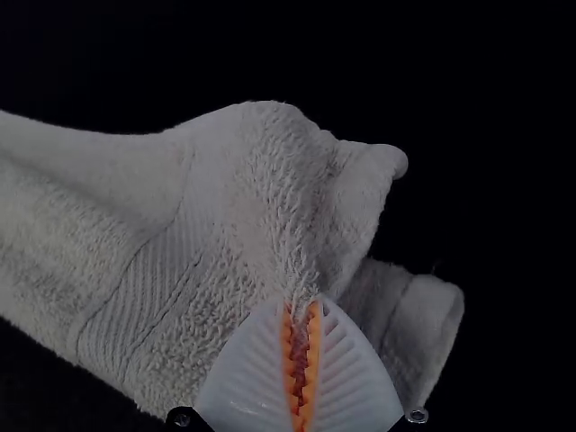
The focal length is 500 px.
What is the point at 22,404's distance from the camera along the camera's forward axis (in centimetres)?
20.8
